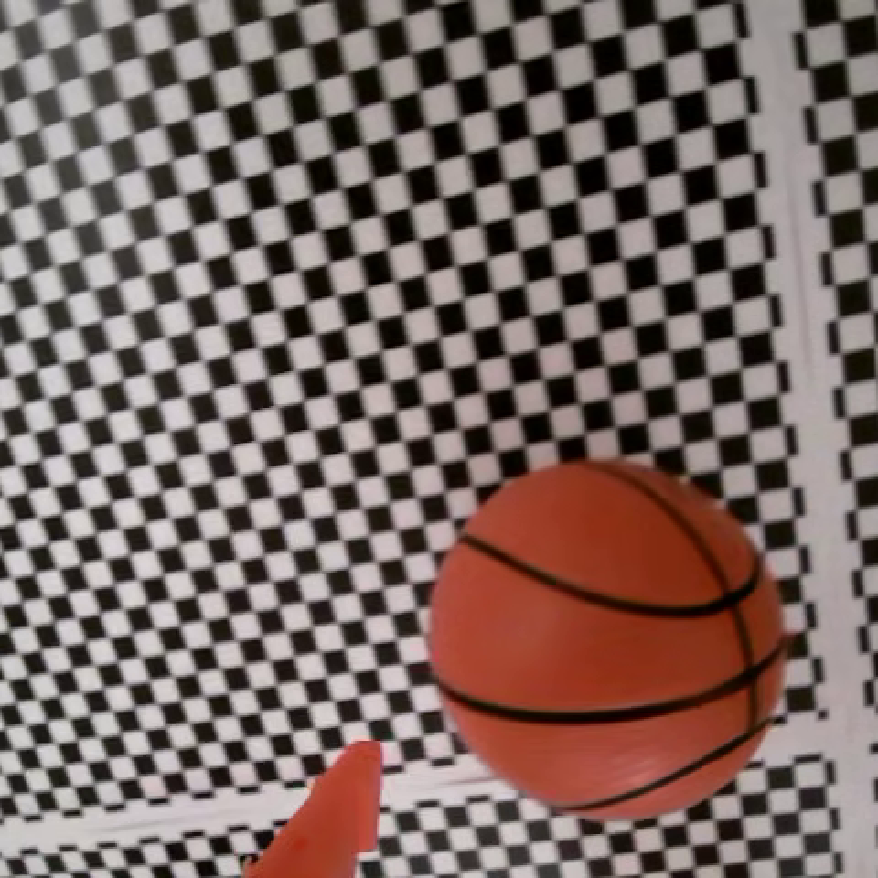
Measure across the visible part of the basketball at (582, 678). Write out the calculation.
True span ≈ 5.7 cm
Endpoints: (511, 783), (706, 498)
Span in the image = √((706 - 511)² + (783 - 498)²) = 345 px
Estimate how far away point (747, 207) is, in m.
0.13
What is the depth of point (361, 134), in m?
0.14
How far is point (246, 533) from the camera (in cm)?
15.9
